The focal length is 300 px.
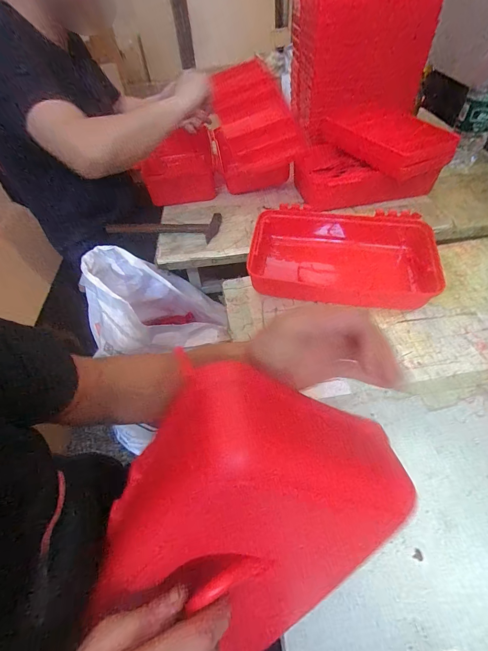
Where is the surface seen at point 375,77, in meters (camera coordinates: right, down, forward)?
(0.469, -0.882, 1.061)

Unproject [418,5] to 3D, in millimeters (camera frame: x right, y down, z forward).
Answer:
(496, -906, 845)

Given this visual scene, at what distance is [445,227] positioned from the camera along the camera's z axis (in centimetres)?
71.6

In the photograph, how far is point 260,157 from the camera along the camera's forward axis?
780mm

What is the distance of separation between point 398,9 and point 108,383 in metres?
1.25

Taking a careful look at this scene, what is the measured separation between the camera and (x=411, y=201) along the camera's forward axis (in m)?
0.79

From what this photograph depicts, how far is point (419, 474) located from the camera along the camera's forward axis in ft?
1.32

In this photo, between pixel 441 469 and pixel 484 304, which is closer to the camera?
pixel 441 469

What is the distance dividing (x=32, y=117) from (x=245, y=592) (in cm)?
86.8

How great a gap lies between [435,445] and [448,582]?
15.5 centimetres

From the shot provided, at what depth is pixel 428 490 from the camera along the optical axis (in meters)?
0.39

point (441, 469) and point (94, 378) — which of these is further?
point (441, 469)

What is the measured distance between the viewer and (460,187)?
0.82 meters

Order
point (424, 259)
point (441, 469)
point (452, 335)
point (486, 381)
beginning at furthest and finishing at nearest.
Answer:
point (424, 259) → point (452, 335) → point (486, 381) → point (441, 469)

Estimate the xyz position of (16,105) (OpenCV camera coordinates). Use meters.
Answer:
(-0.642, -0.619, 0.839)

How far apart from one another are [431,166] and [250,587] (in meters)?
0.87

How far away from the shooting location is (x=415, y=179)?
73.3 cm

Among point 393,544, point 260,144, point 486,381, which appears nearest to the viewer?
point 393,544

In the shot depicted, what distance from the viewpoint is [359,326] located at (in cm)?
20.6

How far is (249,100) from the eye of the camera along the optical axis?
0.81 m

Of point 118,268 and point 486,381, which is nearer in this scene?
point 486,381

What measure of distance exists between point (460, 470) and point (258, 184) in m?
0.78

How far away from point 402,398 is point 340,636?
30.7 cm
